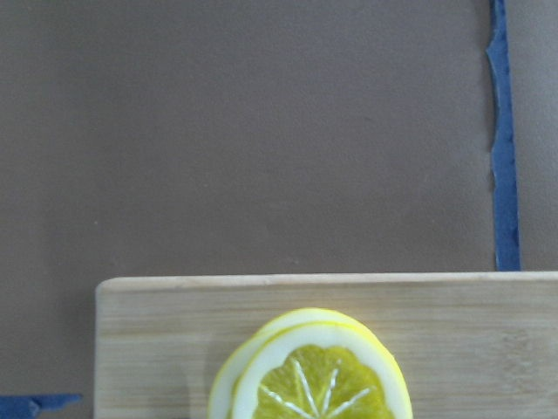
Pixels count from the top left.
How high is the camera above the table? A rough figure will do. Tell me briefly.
The lens's height over the table is 17 centimeters.
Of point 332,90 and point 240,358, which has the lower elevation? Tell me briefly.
The one that's lower is point 332,90.
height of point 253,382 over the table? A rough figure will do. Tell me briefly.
Measured up from the table, point 253,382 is at 4 centimeters.
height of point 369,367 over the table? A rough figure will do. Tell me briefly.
Measured up from the table, point 369,367 is at 4 centimeters.
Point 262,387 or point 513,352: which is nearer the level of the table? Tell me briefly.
The one that's lower is point 513,352.
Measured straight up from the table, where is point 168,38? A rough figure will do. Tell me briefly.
Measured up from the table, point 168,38 is at 0 centimeters.
